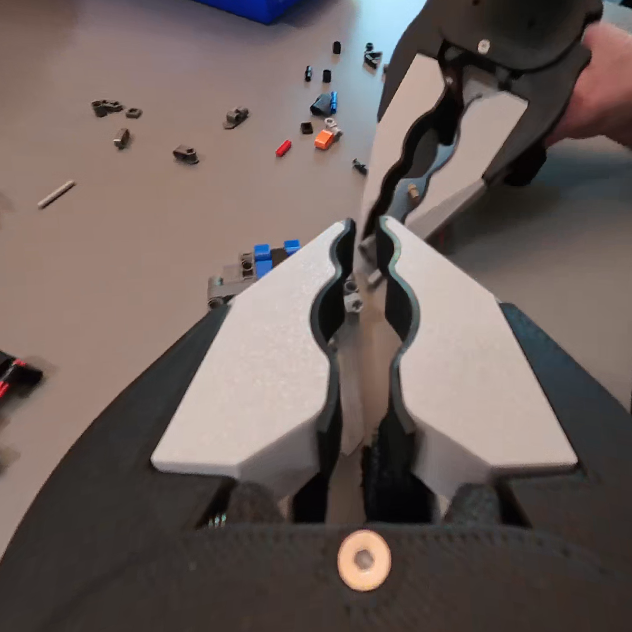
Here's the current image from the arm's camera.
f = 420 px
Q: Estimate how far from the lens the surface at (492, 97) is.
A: Roughly 185 mm.
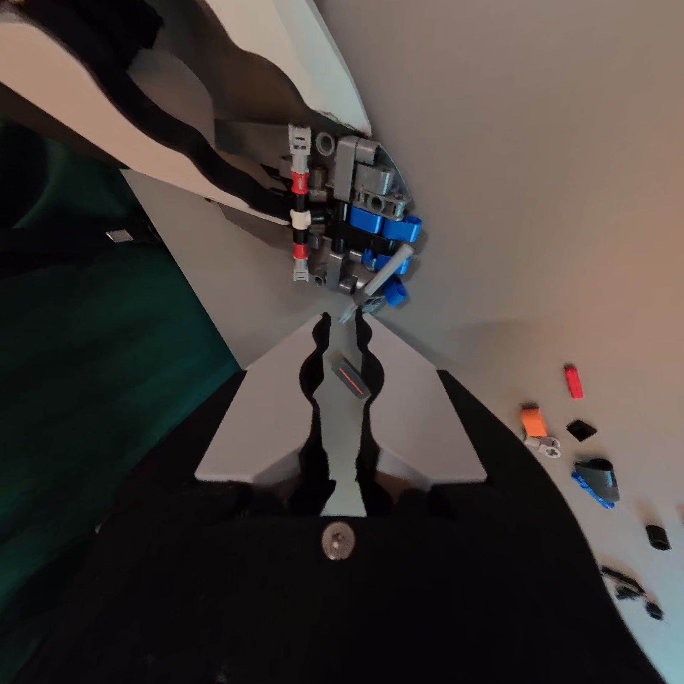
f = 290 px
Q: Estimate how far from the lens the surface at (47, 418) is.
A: Roughly 199 mm.
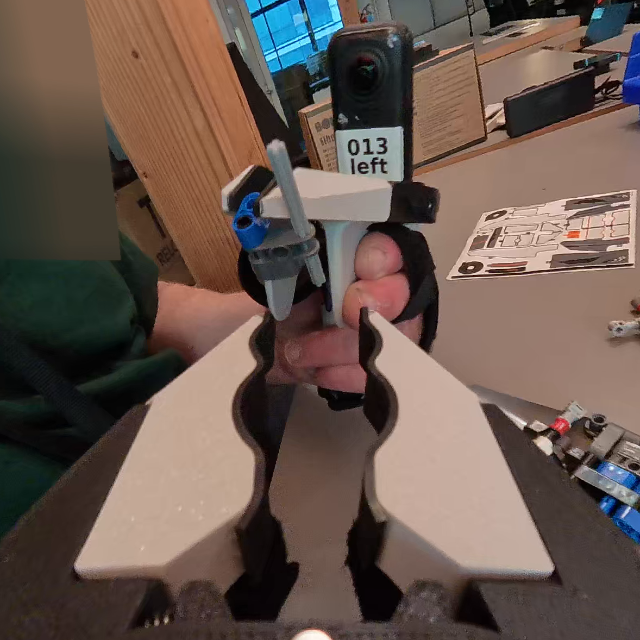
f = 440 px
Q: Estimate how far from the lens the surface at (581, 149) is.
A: Roughly 612 mm.
